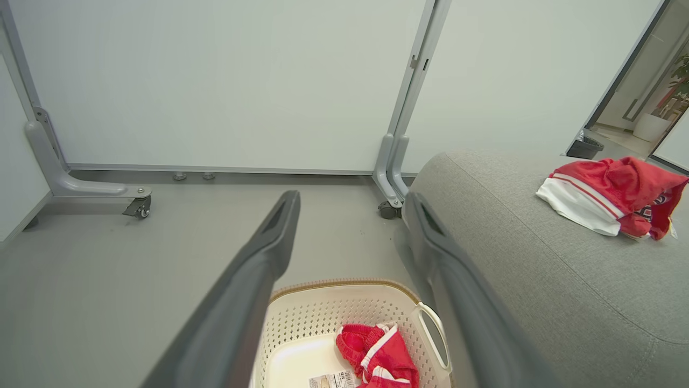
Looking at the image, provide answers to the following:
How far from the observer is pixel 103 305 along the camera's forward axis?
497 millimetres

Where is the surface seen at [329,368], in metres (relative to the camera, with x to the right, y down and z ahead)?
(-0.028, 0.344, 0.488)

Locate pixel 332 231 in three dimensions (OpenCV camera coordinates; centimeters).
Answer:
(-3.4, 14.1, 80.2)

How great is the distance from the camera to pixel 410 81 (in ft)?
2.793

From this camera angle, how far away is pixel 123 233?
64.0 cm

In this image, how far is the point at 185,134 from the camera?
0.739 metres

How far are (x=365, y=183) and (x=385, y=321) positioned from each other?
60.5cm

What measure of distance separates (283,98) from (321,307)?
56.9 centimetres

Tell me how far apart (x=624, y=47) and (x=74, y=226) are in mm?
1970

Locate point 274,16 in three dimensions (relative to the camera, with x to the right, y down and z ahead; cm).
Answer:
(-17.4, -42.0, 64.6)

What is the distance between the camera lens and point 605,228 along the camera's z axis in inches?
15.75

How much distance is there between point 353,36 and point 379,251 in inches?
24.17

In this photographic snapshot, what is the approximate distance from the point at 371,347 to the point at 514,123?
103.8cm

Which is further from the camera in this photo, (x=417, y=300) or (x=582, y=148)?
(x=582, y=148)

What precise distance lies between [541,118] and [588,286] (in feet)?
3.268

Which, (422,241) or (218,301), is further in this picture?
(422,241)

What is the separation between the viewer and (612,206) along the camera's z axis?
1.287 feet

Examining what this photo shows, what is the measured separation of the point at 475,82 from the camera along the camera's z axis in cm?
90.9

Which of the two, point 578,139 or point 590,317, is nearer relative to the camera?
point 590,317

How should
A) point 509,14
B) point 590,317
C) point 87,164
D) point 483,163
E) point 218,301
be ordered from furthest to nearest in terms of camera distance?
point 509,14
point 87,164
point 483,163
point 590,317
point 218,301

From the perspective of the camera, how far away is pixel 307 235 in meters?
0.769

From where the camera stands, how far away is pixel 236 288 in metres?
0.065

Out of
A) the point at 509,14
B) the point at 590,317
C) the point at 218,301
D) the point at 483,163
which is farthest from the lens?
the point at 509,14
